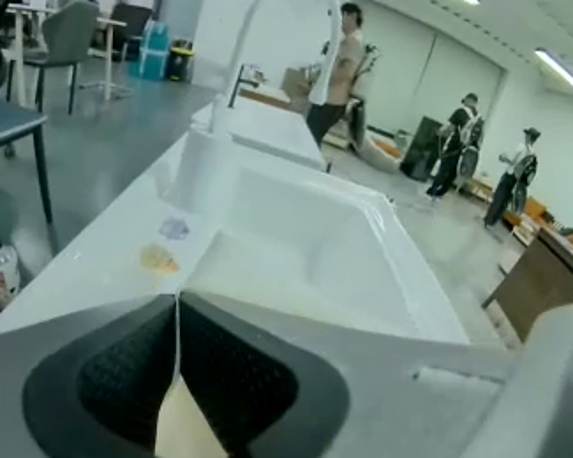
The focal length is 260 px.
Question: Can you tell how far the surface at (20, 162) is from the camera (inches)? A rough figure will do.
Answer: 30 in

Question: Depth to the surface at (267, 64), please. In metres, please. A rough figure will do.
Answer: 3.93 m

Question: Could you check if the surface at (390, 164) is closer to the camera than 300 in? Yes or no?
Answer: yes

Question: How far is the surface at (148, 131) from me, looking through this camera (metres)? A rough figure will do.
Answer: 1.69 m

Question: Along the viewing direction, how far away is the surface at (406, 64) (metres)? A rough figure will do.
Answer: 4.09 m

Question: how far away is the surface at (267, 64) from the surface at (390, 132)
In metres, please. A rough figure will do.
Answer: 2.45 m

